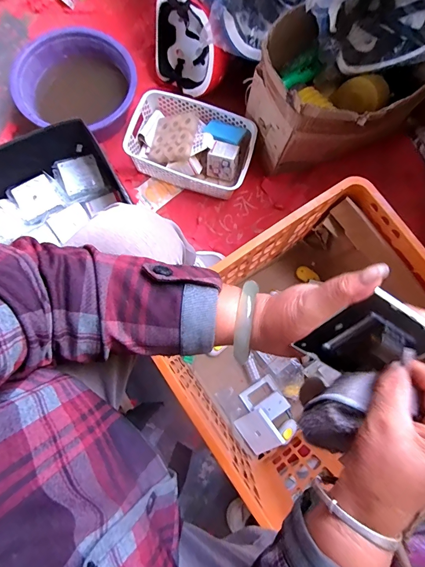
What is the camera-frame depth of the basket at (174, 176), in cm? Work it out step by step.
Edge pixels: (129, 122), (249, 165)
Physical size across the view ≈ 32.1 cm
Size in the image = √((249 - 129)² + (165 - 122)²) = 127 px
Focal length ≈ 330 px
Distance from the camera = focal length · physical size / size in the image = 330 · 32.1 / 127 = 83.4 cm
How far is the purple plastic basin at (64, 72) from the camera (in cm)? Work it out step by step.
Edge pixels: (9, 80), (137, 80)
Physical size across the view ≈ 32.6 cm
Size in the image = 137 - 9 = 128 px
Distance from the camera = focal length · physical size / size in the image = 330 · 32.6 / 128 = 84.0 cm
